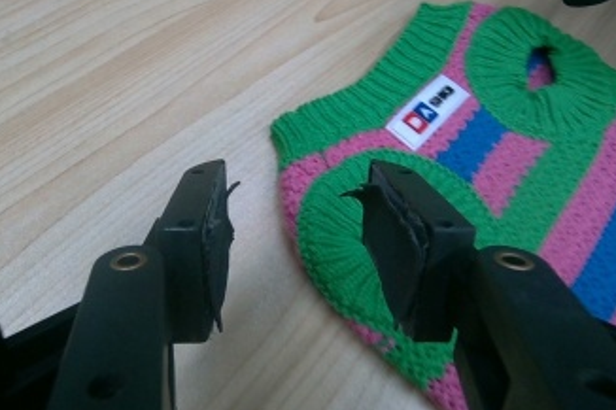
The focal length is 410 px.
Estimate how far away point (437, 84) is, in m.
0.17
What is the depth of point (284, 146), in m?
0.15
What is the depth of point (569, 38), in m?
0.18
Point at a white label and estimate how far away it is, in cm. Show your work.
Location: (414, 123)
Edges: (414, 98), (441, 124)
Size in pixels = √((441 − 414)² + (124 − 98)²) = 37 px
Actual size ≈ 1.5 cm
Depth = focal length × actual size / size in pixels = 410 × 1.5 / 37 = 16.6 cm
